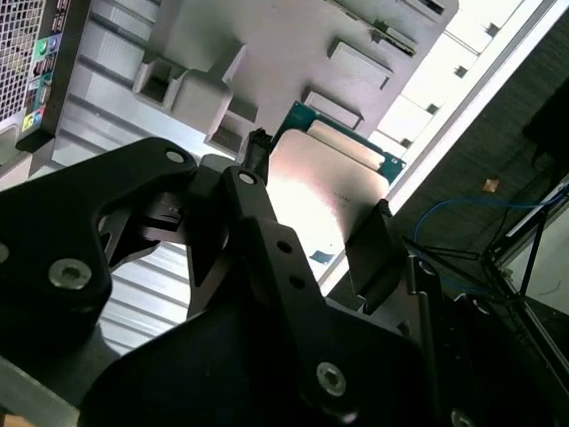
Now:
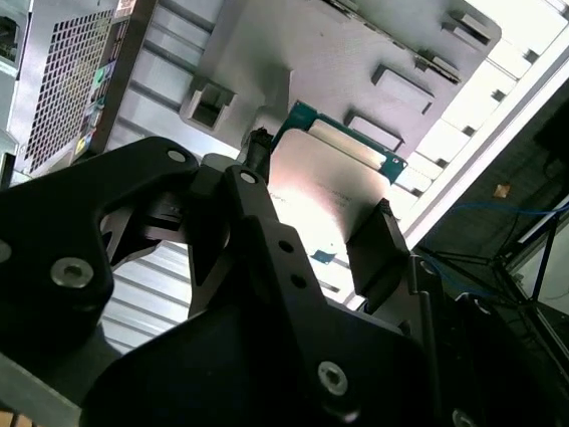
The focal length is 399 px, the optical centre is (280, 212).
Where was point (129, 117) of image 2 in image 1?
[82, 94]
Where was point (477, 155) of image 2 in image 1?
[441, 134]
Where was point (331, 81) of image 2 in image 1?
[286, 56]
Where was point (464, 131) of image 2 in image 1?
[427, 109]
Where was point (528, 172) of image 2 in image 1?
[517, 166]
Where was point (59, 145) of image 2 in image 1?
out of view
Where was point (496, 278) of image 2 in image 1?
[485, 274]
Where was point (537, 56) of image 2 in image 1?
[497, 29]
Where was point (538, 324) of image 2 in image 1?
[526, 319]
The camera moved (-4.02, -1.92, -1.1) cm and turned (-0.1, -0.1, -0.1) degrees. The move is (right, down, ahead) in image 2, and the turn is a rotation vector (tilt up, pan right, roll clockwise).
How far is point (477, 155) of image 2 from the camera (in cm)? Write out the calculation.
In image 1: (441, 134)
Lens distortion: small
Without the rotation = (441, 134) rotated by (0.1, 0.1, 0.1) degrees = (442, 134)
Parallax in x = 442 - 477 = -35 px
Pixels from centre = 442 - 280 = 162 px
Depth = (focal length * move right - pixels from centre * move ahead) / parallax = (399 * (-4.02) - 162 * (-1.1)) / (-35) = (-1603.98 - (-178.2)) / (-35) = -1425.78 / (-35) = 40.7 cm
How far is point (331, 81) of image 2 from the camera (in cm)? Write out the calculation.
In image 1: (286, 56)
Lens distortion: small
Without the rotation = (286, 56) rotated by (0.1, 0.1, 0.1) degrees = (287, 55)
Parallax in x = 287 - 331 = -44 px
Pixels from centre = 287 - 280 = 7 px
Depth = (focal length * move right - pixels from centre * move ahead) / parallax = (399 * (-4.02) - 7 * (-1.1)) / (-44) = (-1603.98 - (-7.7)) / (-44) = -1596.28 / (-44) = 36.3 cm
